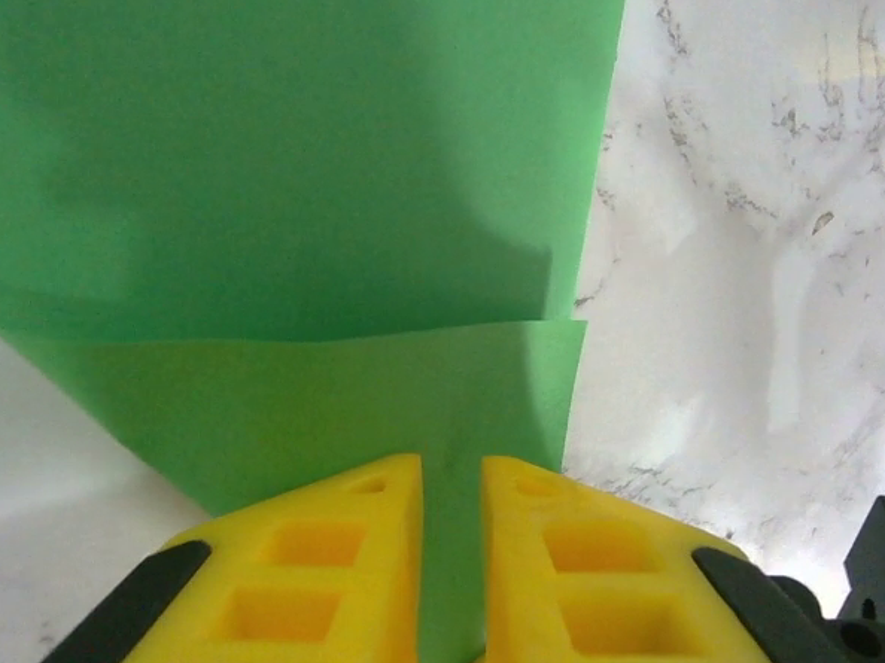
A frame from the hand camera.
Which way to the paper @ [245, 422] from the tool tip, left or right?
left

